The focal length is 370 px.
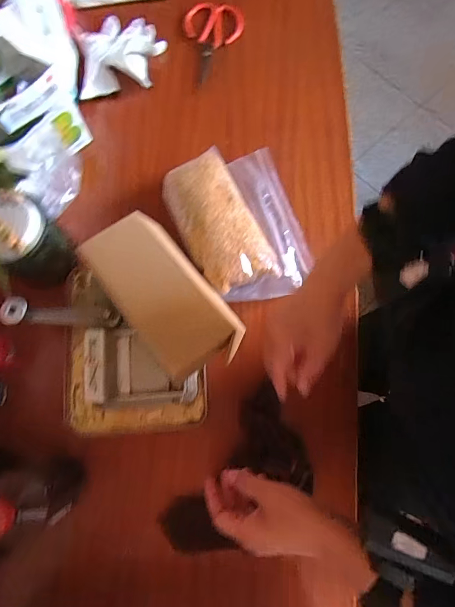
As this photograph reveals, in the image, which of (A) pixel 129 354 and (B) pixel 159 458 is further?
(B) pixel 159 458

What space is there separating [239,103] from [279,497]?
2.303ft

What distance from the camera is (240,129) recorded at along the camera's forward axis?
0.762 metres

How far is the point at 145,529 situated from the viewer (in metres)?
0.521

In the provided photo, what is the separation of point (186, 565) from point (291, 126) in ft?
2.659

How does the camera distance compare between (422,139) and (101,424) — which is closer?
(101,424)

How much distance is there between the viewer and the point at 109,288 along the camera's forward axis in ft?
1.467

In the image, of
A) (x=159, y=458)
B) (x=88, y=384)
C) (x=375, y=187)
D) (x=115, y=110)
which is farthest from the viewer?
(x=375, y=187)

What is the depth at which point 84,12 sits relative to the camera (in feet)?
2.261

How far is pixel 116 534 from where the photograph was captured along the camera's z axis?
0.509 m

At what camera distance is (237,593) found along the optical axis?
1.592ft

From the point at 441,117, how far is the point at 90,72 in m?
1.483

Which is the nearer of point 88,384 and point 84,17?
point 88,384

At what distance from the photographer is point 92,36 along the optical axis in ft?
2.007

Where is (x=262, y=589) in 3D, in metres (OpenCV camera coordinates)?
(0.046, 0.381, 0.495)

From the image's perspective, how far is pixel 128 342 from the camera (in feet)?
1.631

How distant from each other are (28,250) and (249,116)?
519 mm

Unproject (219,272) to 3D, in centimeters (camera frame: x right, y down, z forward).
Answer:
(-1.1, -4.4, 51.2)

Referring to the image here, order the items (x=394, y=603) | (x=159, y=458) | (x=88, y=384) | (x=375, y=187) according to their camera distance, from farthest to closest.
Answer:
1. (x=375, y=187)
2. (x=159, y=458)
3. (x=88, y=384)
4. (x=394, y=603)

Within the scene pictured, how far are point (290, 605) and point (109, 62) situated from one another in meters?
0.859

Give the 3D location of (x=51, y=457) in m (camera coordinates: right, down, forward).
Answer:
(-0.247, 0.215, 0.518)

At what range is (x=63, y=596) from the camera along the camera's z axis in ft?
1.483

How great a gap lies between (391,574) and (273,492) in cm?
11.0
